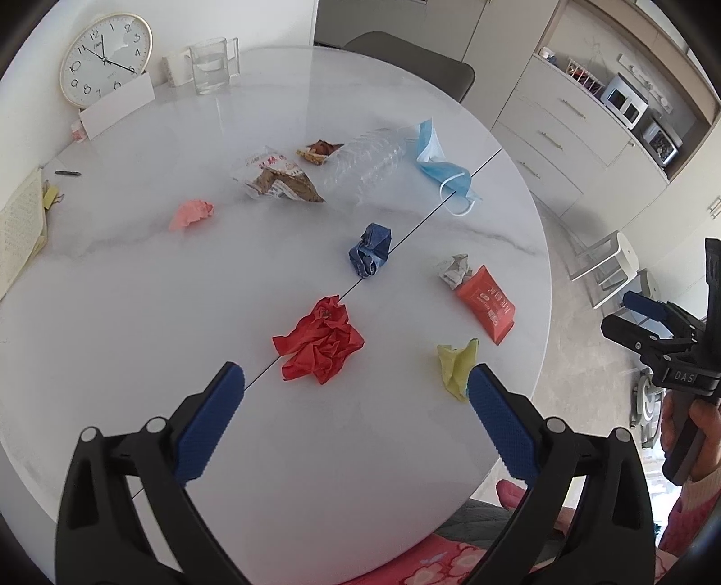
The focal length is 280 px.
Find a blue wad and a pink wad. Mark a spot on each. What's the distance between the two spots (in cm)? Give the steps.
Blue wad: at (371, 250), depth: about 29.3 cm
Pink wad: at (192, 214), depth: about 27.0 cm
Difference across the image: about 20.9 cm
Depth difference = 29.3 - 27.0 = 2.3 cm
Distance = sqrt(difference across the image^2 + depth difference^2) = sqrt(20.9^2 + 2.3^2) = 21.0 cm
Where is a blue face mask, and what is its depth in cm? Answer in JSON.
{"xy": [440, 169], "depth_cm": 35.3}
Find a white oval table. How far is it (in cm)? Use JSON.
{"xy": [135, 315], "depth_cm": 23.2}
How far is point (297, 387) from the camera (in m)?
0.237
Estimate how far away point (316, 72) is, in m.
0.518
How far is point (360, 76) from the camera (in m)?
0.534
